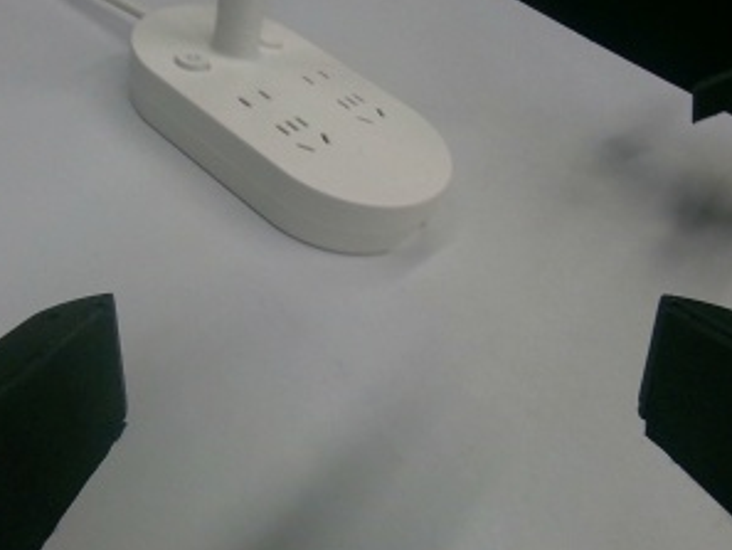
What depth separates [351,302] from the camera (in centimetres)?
22.1

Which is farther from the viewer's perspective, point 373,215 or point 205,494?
point 373,215

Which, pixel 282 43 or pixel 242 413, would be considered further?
pixel 282 43

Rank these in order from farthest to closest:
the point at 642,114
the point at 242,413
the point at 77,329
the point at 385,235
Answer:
the point at 642,114
the point at 385,235
the point at 242,413
the point at 77,329

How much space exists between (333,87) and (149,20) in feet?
0.33

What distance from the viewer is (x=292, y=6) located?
0.40m

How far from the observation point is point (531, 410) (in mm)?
213

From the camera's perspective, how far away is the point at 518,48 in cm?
47.6

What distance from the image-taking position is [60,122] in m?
0.24

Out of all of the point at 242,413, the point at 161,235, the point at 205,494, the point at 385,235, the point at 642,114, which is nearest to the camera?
the point at 205,494

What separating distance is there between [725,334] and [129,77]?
0.29 metres

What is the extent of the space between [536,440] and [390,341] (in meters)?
0.07

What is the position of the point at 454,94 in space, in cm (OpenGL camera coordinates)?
(6.1, 12.6, -37.9)

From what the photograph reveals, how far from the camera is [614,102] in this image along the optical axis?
0.46 meters

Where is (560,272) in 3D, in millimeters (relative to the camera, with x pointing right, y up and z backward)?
(99, 1, -279)

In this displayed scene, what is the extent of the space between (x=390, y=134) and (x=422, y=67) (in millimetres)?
160

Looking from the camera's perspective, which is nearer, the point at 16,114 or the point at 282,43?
the point at 16,114

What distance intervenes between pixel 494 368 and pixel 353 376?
62 mm

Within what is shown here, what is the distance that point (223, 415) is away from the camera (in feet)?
0.56

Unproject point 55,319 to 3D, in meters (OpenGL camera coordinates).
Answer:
(-0.045, -0.006, -0.075)

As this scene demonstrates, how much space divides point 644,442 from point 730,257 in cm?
18.6

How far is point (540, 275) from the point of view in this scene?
274mm

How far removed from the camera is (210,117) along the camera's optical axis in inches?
8.93
